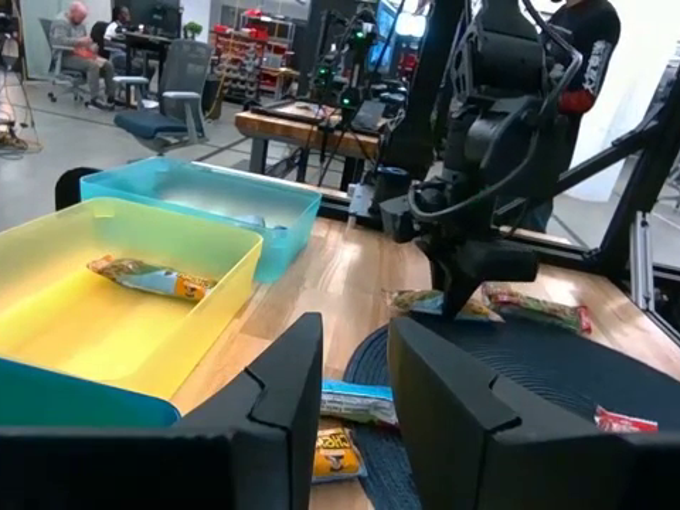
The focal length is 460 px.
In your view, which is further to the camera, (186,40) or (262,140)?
(186,40)

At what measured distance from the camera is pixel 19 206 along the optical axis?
2.64 m

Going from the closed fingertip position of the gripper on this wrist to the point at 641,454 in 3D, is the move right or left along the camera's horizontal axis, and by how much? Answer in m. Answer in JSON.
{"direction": "right", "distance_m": 0.017}

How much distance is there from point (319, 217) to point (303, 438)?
69.9 cm

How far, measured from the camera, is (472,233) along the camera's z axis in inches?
16.99

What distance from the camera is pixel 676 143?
2.170ft

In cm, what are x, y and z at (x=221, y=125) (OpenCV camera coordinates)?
(-123.5, -135.0, 474.2)

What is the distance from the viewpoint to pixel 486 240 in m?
0.42

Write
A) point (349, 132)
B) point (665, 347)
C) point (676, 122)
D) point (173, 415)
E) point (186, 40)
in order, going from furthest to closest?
point (186, 40) > point (349, 132) > point (676, 122) > point (665, 347) > point (173, 415)

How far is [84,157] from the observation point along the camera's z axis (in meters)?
3.73

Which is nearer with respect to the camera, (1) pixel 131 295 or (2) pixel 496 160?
(2) pixel 496 160

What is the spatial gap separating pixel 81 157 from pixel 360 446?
4149mm

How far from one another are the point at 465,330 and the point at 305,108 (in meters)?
1.98

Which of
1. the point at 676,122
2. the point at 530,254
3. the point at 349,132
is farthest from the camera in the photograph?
the point at 349,132

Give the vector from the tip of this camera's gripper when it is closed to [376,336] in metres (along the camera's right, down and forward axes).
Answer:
(0.029, 0.059, 0.340)

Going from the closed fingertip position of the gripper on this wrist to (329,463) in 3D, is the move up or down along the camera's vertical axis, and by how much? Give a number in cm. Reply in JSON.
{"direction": "down", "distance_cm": 10.7}

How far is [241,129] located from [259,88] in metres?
2.70

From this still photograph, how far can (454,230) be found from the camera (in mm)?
435

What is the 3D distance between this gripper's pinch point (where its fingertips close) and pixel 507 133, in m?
0.29

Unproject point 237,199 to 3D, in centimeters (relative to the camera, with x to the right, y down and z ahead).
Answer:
(-15.8, -8.6, 69.8)

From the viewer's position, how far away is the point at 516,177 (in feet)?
1.19

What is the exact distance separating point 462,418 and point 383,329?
40.3cm

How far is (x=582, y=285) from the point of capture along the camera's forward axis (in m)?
0.69

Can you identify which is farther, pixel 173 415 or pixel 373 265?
pixel 373 265

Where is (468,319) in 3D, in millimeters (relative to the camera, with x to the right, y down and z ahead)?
(142, 72, 515)

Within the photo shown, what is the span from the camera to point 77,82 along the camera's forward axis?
4.61m

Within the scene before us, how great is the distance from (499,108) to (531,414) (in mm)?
366
